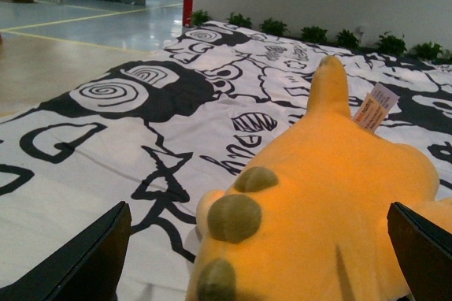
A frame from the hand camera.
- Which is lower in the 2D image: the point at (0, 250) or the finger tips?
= The point at (0, 250)
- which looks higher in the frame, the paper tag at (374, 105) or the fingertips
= The paper tag at (374, 105)
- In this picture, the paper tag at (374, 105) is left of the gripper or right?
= right
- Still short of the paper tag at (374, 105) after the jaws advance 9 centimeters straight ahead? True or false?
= True
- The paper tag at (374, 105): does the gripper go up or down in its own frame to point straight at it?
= Down
